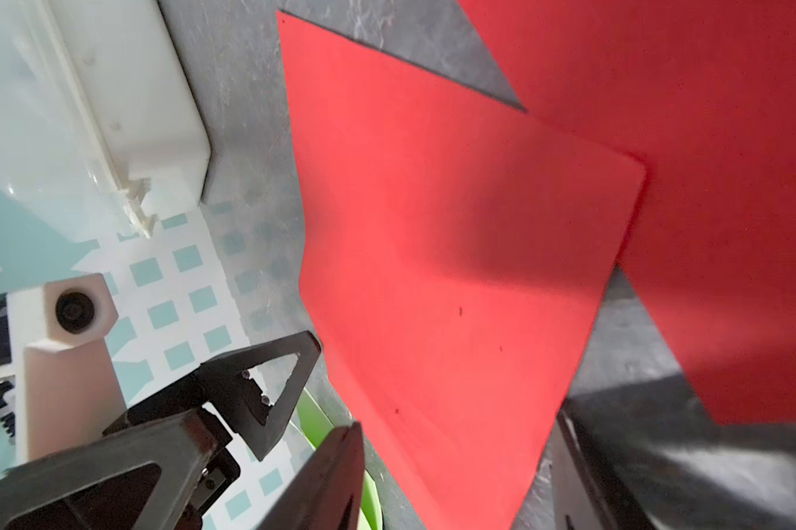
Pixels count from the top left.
Measured from the camera, the red paper at (469, 213) is 10.0 centimetres away.
The distance between the camera and the red sheet at (779, 42) comes out to 4.7 centimetres.
For pointing at the red sheet at (779, 42), the required shift in the wrist image is up.
